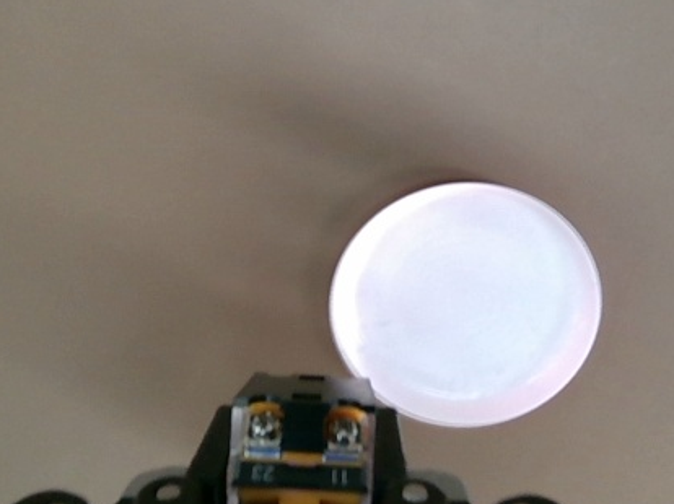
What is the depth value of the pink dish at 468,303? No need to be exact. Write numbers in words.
eighteen inches
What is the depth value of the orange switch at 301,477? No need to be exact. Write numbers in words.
five inches
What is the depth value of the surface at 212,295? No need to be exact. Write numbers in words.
nineteen inches
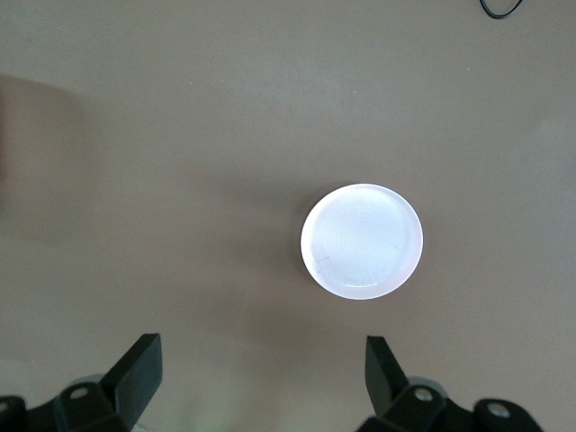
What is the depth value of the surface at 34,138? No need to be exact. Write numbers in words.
twenty-one inches
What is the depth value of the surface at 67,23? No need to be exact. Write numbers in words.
twenty inches
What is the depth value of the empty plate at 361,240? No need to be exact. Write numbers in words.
twenty-one inches
